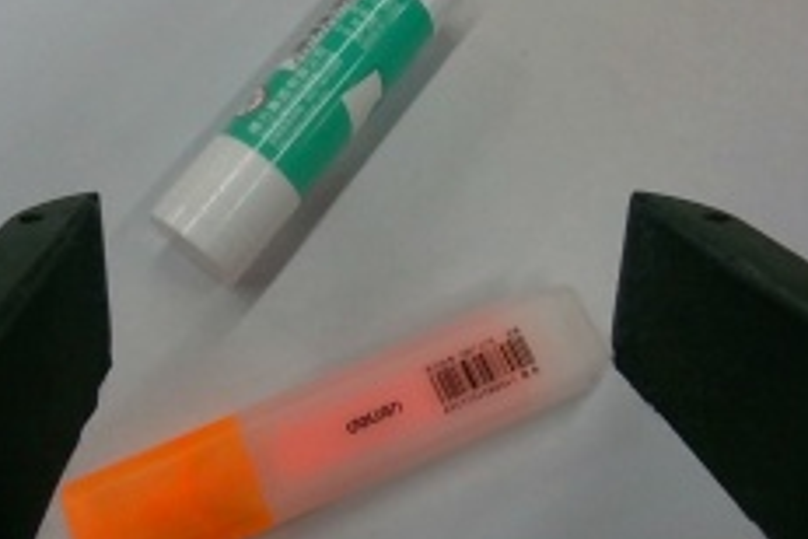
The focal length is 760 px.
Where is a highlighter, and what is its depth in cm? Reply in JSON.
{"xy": [330, 439], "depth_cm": 15.7}
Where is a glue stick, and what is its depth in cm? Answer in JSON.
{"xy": [313, 96], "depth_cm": 17.5}
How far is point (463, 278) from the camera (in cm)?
18.4
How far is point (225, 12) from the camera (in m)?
0.21
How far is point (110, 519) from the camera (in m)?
0.15
